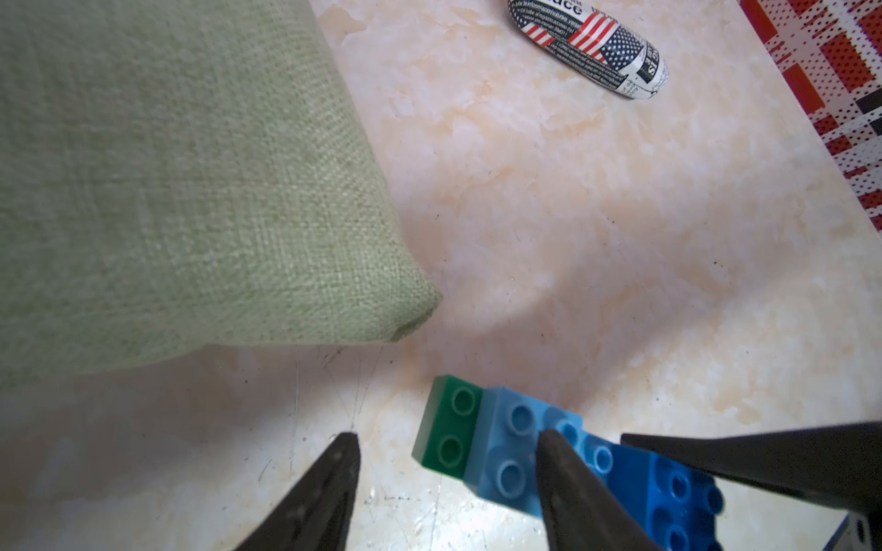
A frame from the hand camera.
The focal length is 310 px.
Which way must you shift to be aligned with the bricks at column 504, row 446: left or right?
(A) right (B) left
(A)
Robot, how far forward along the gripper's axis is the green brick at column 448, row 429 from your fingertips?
1.6cm.
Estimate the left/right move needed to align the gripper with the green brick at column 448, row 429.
Right: 0.1cm.
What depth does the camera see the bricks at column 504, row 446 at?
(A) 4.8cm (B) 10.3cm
(B)
